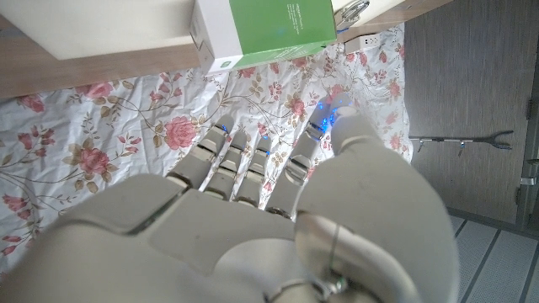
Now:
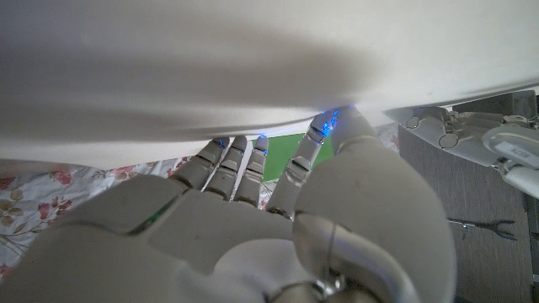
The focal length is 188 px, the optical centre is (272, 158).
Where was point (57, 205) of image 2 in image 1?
[39, 135]
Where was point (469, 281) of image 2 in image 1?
[459, 192]
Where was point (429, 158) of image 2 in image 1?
[435, 76]
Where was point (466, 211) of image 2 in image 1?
[465, 128]
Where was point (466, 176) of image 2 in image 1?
[472, 90]
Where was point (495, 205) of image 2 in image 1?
[497, 118]
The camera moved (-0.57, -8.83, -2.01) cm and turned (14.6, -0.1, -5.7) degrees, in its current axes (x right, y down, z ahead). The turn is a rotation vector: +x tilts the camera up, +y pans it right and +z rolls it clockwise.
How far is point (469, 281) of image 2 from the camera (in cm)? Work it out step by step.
Same point in image 1: (459, 192)
Lens distortion: small, but non-square pixels can throw off triangulation
Estimated depth ≈ 171.7 cm
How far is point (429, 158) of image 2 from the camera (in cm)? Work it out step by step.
Same point in image 1: (435, 76)
Lens distortion: small, but non-square pixels can throw off triangulation
Estimated depth ≈ 184.9 cm
